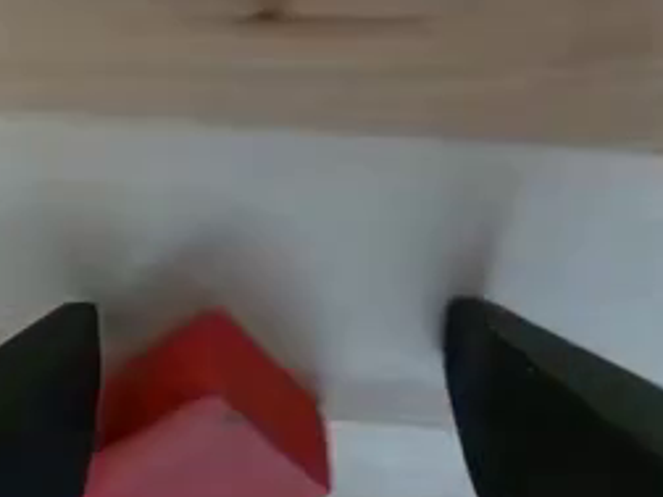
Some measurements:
Prompt: depth of pixel (x=61, y=106)
A rough figure will do. Don't use digits.
Response: Nine centimetres.

Prompt: depth of pixel (x=493, y=6)
A rough figure will do. Don't use digits.
Response: Nine centimetres.

Prompt: depth of pixel (x=40, y=138)
A rough figure will do. Don't use digits.
Response: Nine centimetres.

Prompt: depth of the small red block @ (x=196, y=448)
A rough figure will do. Don't use digits.
Response: Ten centimetres.

